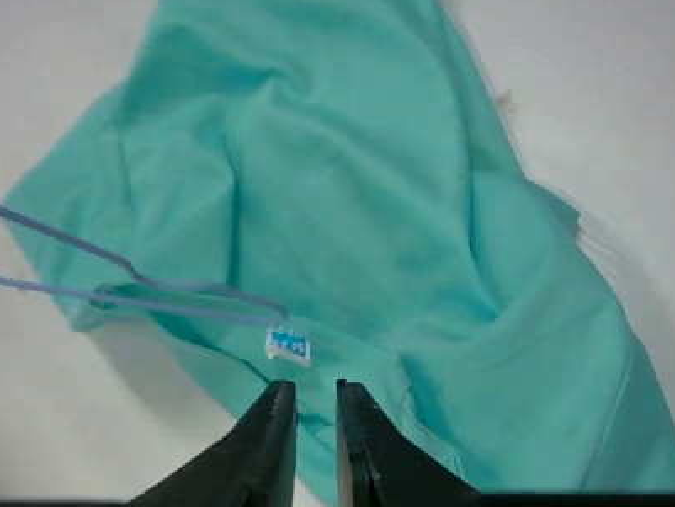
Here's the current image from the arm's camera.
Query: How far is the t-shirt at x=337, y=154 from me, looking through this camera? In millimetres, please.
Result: Roughly 401 mm
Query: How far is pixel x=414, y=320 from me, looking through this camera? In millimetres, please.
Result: Roughly 365 mm
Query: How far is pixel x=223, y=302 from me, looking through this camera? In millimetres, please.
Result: Roughly 381 mm
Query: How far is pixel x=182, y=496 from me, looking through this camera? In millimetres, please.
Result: Roughly 79 mm
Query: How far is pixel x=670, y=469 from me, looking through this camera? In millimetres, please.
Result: Roughly 304 mm
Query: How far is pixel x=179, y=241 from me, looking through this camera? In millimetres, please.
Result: Roughly 425 mm
